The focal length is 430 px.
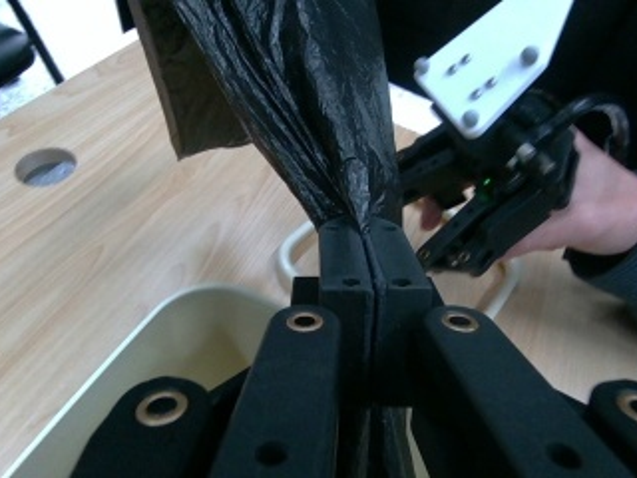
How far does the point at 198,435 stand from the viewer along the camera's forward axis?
5.4cm

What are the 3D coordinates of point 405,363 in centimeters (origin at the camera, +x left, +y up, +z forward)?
(-1.7, -2.4, 8.3)

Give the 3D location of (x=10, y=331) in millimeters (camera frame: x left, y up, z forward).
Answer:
(208, -63, 287)

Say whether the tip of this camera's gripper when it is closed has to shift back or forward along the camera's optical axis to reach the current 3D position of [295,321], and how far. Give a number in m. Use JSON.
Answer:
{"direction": "back", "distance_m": 0.038}

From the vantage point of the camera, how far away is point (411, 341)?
0.266 ft

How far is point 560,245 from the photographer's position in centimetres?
24.4

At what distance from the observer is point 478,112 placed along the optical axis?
0.593 feet

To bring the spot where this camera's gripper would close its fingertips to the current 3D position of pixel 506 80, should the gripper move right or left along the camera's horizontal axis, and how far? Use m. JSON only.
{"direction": "right", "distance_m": 0.069}

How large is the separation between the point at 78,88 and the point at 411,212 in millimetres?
370

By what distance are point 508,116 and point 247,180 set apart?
0.254 meters

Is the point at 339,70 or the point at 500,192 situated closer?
the point at 339,70

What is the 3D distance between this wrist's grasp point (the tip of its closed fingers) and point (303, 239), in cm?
25.2

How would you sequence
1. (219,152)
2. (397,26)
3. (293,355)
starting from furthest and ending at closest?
(397,26)
(219,152)
(293,355)

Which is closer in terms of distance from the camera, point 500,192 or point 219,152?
point 500,192

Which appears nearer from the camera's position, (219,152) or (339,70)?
(339,70)

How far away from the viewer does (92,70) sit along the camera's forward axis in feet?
1.561

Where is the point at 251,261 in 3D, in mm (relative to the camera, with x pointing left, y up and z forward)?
(53, -18, 344)

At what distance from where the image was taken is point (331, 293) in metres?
0.080

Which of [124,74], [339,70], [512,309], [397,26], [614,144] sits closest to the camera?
[339,70]

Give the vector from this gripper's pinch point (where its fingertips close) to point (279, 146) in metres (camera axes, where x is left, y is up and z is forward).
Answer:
(0.020, 0.032, 0.005)

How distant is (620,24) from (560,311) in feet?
3.039

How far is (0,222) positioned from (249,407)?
0.376m

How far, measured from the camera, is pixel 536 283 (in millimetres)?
365

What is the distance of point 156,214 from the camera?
363 mm

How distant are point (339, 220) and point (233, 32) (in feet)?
0.182

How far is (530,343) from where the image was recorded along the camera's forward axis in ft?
1.079

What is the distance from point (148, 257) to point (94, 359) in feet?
0.279
